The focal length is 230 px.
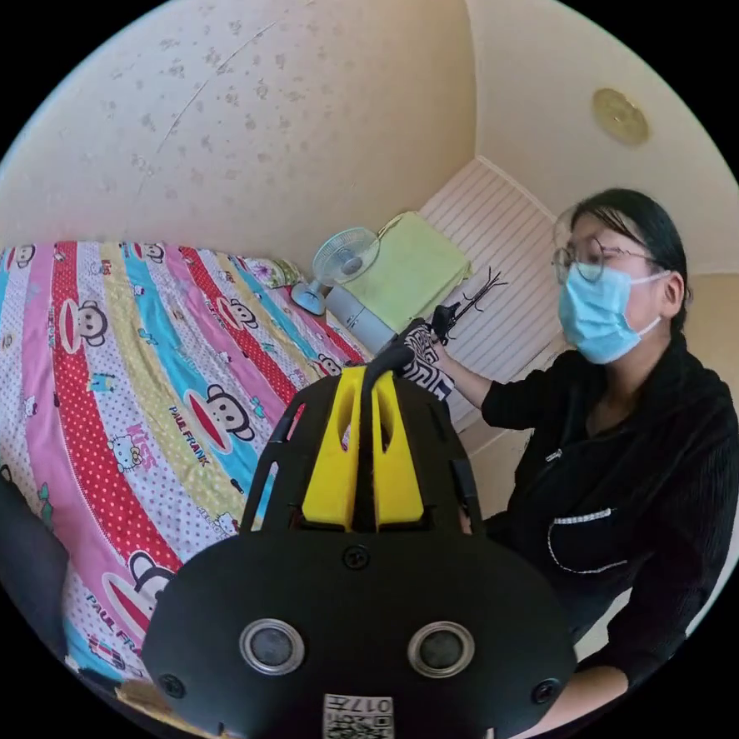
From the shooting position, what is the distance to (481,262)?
7.352 ft

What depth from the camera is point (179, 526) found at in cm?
29.3

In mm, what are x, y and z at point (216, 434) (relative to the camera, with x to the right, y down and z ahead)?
(-379, 158, 494)

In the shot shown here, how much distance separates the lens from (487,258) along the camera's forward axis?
221.3 cm

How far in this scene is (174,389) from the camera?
47.6 centimetres

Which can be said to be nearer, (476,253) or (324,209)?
(324,209)

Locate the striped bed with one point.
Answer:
(106, 367)

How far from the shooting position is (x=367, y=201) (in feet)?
5.327

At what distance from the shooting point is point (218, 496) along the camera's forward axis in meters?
0.399

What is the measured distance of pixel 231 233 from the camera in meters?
1.011

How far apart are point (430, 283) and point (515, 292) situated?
1012mm

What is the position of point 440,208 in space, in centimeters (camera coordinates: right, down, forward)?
(80.1, -182.0, 223.4)

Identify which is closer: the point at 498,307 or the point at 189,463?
the point at 189,463

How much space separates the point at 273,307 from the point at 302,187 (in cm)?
76.5

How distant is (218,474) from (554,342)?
10.146 ft

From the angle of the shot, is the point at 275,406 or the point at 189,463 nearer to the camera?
the point at 189,463

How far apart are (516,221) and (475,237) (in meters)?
0.537

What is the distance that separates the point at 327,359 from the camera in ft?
3.726
